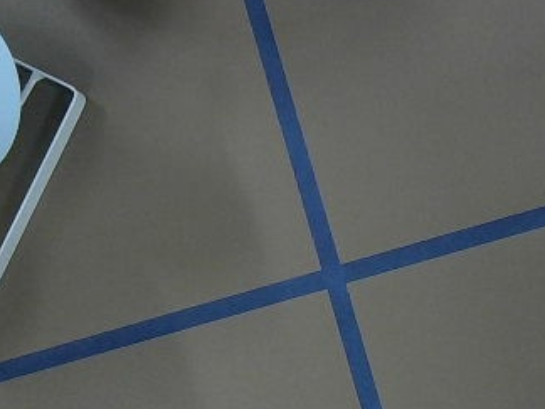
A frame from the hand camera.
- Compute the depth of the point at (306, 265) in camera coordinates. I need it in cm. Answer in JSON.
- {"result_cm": 39.9}
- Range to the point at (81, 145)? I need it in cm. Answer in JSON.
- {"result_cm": 41.6}
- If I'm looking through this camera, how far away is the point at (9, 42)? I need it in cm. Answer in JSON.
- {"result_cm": 42.5}
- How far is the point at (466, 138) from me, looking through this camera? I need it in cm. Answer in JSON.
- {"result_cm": 39.7}
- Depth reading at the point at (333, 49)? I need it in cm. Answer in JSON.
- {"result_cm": 40.8}
